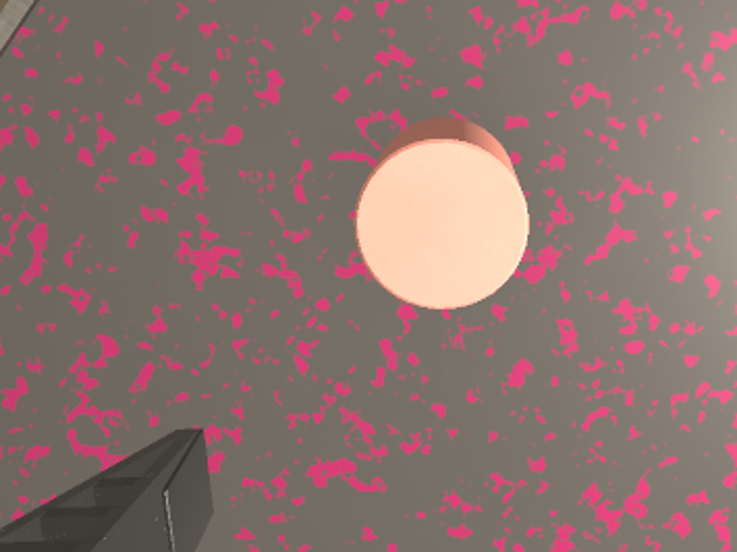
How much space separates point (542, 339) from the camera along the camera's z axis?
13.40 inches

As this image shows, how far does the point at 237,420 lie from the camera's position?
1.183 feet

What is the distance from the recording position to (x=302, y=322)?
34.7 centimetres

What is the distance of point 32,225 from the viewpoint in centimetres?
34.7

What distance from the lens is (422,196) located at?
266 mm

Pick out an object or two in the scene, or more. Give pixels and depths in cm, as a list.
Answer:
- cylinder [441, 214]: 26.6 cm

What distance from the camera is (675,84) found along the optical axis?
0.311 meters

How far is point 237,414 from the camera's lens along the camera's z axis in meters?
0.360

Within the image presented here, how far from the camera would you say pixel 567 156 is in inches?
12.65
